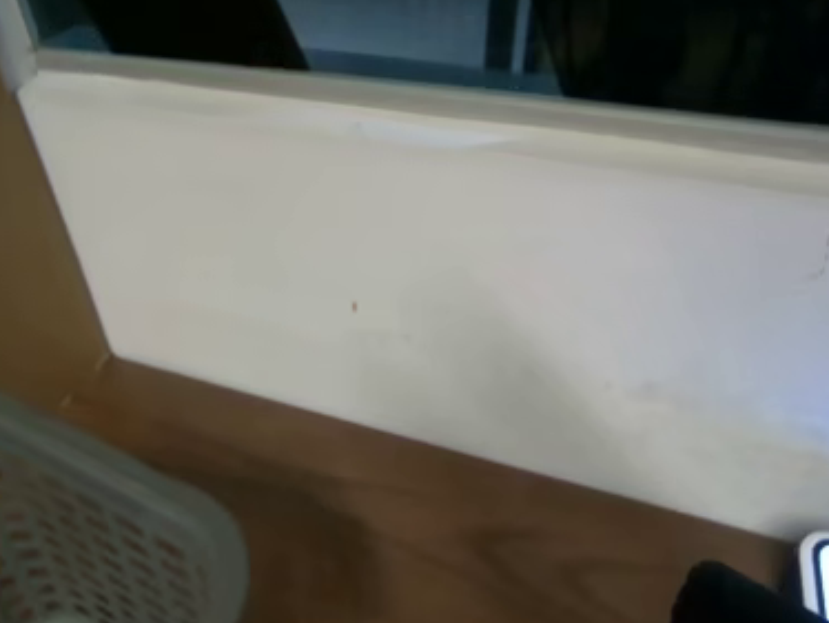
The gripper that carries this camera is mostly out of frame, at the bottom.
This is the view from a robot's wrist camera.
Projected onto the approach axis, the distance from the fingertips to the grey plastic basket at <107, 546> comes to 31.9 centimeters.
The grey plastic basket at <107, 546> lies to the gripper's left.
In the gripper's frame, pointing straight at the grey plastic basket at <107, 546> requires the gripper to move down.
